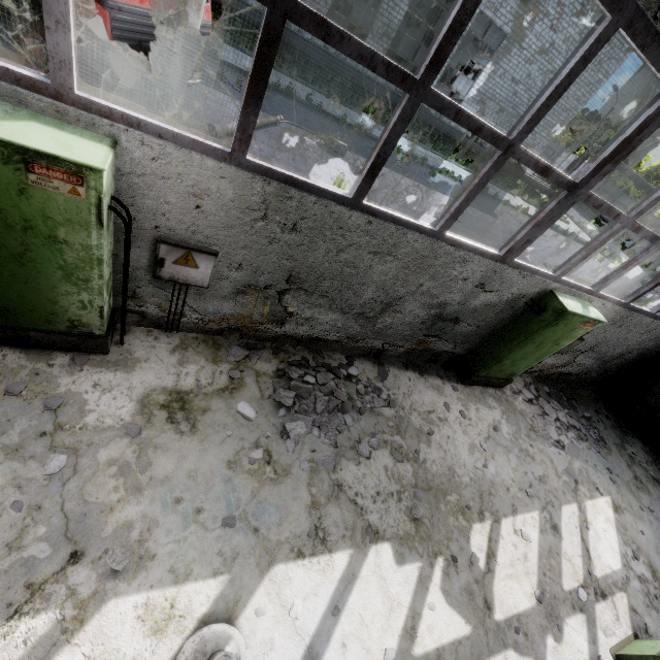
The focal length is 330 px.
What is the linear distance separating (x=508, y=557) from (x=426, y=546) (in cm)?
154

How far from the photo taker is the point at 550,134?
1142 inches

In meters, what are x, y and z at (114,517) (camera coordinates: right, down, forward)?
(-2.08, 1.81, 3.20)

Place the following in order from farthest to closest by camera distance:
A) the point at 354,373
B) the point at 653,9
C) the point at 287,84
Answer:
the point at 287,84, the point at 354,373, the point at 653,9

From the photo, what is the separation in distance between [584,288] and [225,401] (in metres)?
6.48

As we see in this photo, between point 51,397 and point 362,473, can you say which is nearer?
point 51,397

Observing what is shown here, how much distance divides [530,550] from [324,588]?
366cm

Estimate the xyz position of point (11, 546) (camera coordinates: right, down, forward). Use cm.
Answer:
(-269, 182, 279)

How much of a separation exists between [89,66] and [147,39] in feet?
4.00

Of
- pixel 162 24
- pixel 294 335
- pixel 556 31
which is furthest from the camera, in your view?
pixel 556 31

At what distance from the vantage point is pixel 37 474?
3.13 metres

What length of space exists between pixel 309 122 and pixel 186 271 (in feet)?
41.6

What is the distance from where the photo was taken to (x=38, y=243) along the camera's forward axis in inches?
112

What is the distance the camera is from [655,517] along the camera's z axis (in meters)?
7.34

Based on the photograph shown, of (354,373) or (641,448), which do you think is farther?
(641,448)

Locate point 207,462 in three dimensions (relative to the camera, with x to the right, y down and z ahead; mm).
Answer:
(-1435, 1556, 3875)

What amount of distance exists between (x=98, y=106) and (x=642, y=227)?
6.99 meters

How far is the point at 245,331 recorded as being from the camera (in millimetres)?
5062

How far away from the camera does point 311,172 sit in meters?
10.6

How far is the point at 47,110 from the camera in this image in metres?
2.52

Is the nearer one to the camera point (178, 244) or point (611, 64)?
point (178, 244)

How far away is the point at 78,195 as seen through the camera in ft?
8.51

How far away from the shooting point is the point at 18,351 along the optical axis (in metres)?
3.69
